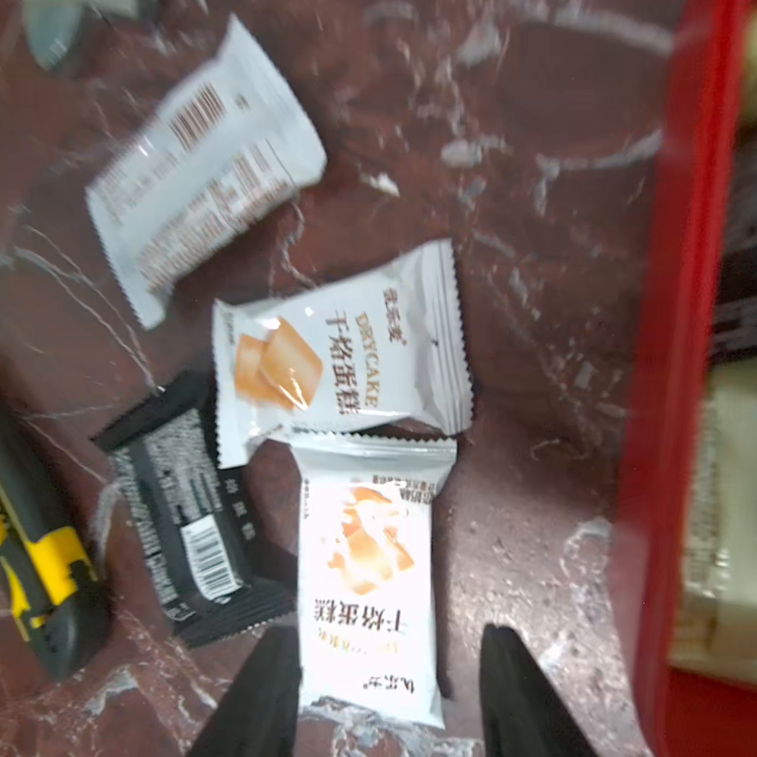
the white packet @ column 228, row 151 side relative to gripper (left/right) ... Left
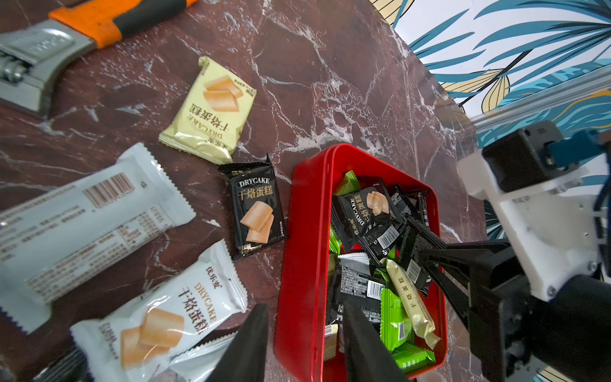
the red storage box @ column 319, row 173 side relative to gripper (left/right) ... Right
